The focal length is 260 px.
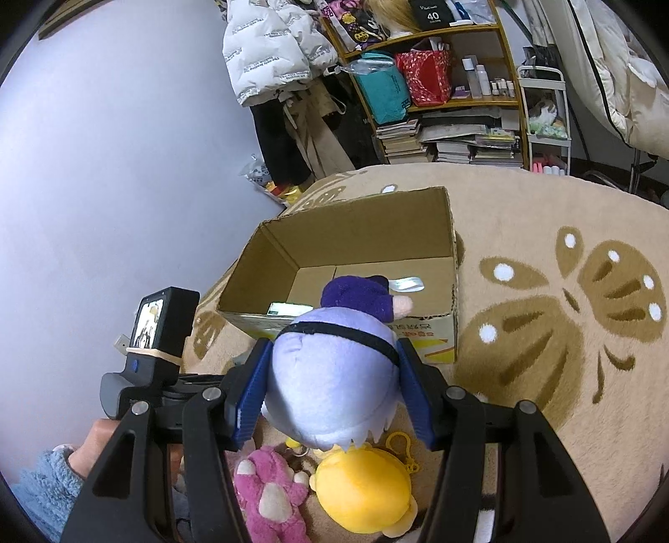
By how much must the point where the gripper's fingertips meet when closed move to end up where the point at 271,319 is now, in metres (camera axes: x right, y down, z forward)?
(-0.057, 0.002, 0.095)

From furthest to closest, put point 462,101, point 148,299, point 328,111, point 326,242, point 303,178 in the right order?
1. point 303,178
2. point 328,111
3. point 462,101
4. point 326,242
5. point 148,299

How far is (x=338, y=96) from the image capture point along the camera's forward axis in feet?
3.397

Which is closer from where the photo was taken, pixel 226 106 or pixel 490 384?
pixel 490 384

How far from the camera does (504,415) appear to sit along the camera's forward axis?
0.062 m

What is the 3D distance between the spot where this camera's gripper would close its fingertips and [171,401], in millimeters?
127

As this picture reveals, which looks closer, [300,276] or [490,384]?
[490,384]

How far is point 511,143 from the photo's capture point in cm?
77.6

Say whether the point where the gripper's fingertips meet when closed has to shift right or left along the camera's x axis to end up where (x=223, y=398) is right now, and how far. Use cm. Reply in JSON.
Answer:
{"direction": "left", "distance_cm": 3.7}

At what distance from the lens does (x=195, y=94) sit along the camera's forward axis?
89.6 centimetres

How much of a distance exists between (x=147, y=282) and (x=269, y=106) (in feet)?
3.177

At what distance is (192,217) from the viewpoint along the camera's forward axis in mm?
1085

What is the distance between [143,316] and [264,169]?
3.760 ft

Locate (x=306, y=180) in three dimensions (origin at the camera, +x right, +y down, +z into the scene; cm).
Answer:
(-13.4, -47.5, 119.6)

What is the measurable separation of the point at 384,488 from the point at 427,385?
0.477 feet

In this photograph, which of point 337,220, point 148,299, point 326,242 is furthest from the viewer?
point 326,242

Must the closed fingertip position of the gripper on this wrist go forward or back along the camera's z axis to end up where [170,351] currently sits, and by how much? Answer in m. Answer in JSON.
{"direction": "forward", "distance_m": 0.028}

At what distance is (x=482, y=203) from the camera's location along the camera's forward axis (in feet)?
1.175

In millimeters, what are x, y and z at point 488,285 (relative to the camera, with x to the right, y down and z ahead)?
(182, 10, 265)

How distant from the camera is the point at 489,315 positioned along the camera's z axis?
0.242m

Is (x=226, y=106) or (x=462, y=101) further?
(x=226, y=106)

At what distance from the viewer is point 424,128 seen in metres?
0.962

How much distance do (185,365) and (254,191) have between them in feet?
3.616

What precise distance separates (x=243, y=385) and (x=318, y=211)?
248 mm

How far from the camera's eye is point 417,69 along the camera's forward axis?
2.382 ft

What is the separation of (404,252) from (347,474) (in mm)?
260

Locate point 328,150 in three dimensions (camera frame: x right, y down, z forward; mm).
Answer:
(-24, -604, 1122)
